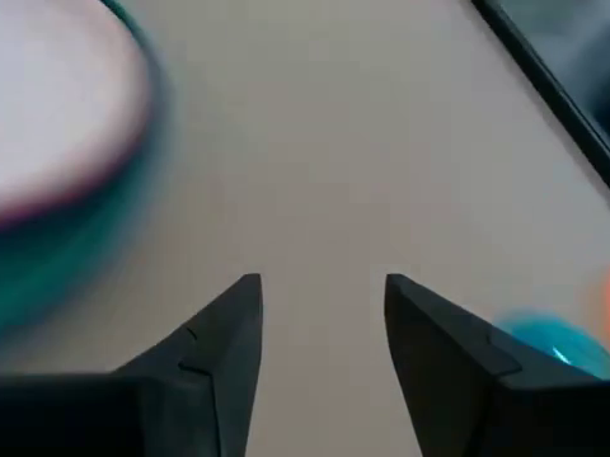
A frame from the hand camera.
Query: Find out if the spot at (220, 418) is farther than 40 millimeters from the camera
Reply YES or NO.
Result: YES
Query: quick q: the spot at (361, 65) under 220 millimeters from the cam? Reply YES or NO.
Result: NO
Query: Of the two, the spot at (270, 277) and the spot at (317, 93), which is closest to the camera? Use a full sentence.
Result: Between the spot at (270, 277) and the spot at (317, 93), the one more in the foreground is the spot at (270, 277).
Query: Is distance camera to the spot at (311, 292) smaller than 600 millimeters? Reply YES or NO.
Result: YES
